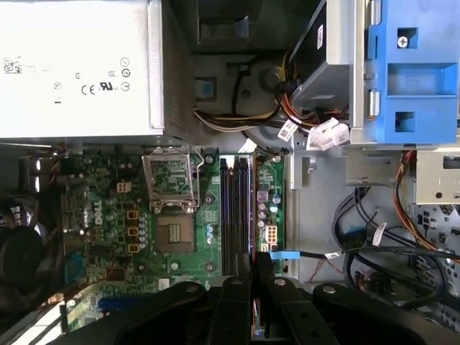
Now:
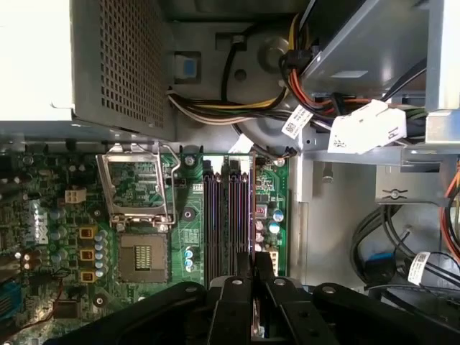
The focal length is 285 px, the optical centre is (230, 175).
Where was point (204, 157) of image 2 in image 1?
[220, 156]
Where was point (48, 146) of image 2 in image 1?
[100, 150]
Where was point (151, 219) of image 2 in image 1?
[181, 203]
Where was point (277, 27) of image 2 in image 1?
[273, 58]
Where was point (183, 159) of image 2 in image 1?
[204, 158]
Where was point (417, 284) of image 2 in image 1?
[378, 245]
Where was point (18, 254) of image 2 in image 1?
[81, 231]
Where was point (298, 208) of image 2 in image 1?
[291, 193]
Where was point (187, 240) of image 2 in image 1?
[208, 219]
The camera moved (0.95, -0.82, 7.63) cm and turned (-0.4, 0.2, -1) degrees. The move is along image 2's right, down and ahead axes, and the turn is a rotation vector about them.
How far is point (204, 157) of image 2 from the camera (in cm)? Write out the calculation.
Same point in image 1: (220, 156)
Lens distortion: small
Without the rotation = (220, 156) rotated by (0.4, -0.2, 1) degrees = (219, 154)
Shift in x = 219 − 204 = 15 px
Pixels from centre = 219 − 230 = -11 px
Depth = (focal length × move right − pixels from centre × move ahead) ÷ shift = (285 × 0.95 − (-11) × 7.63) ÷ 15 = (270.75 − (-83.93)) ÷ 15 = 354.68 ÷ 15 = 23.6 cm
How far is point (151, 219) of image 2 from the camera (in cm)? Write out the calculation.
Same point in image 1: (181, 203)
Lens distortion: small
Without the rotation = (181, 203) rotated by (0.4, -0.2, 1) degrees = (180, 200)
Shift in x = 180 − 151 = 29 px
Pixels from centre = 180 − 230 = -50 px
Depth = (focal length × move right − pixels from centre × move ahead) ÷ shift = (285 × 0.95 − (-50) × 7.63) ÷ 29 = (270.75 − (-381.5)) ÷ 29 = 652.25 ÷ 29 = 22.5 cm
